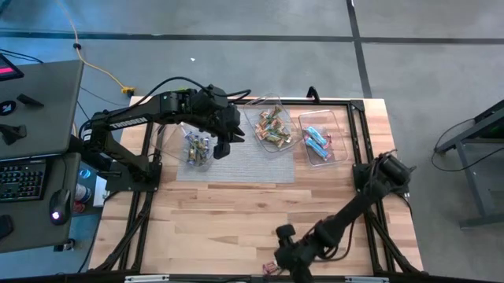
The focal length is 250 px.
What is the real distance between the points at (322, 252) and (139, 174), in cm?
66.6
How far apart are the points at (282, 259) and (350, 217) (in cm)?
24.2
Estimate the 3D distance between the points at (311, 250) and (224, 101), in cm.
46.4
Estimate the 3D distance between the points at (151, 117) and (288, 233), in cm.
56.0
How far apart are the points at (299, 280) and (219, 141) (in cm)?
48.1
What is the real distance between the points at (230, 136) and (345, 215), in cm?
37.9
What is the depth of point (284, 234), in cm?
81.9
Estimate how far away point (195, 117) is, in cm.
65.1
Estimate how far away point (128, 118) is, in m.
0.613
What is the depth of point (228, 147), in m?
0.683
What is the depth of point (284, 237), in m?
0.822
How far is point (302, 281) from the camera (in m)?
0.749
